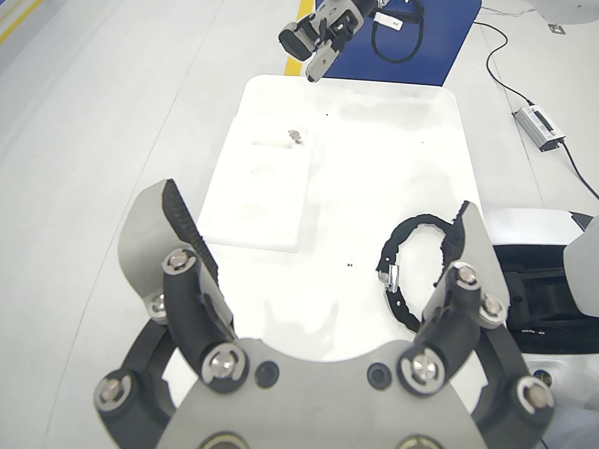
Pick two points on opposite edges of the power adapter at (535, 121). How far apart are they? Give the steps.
Physical size ≈ 28.7 cm
Edge pixels: (524, 107), (556, 147)
Apparent size = √((556 − 524)² + (147 − 107)²) = 51 px
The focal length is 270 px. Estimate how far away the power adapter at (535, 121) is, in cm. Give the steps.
Distance = focal length × physical size / apparent size = 270 × 28.7 / 51 = 151.9 cm
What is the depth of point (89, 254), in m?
1.085
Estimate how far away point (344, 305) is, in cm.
47.8
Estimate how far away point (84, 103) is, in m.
1.510
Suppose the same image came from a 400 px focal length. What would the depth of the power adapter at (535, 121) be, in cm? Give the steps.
Distance = focal length × physical size / apparent size = 400 × 28.7 / 51 = 225.1 cm
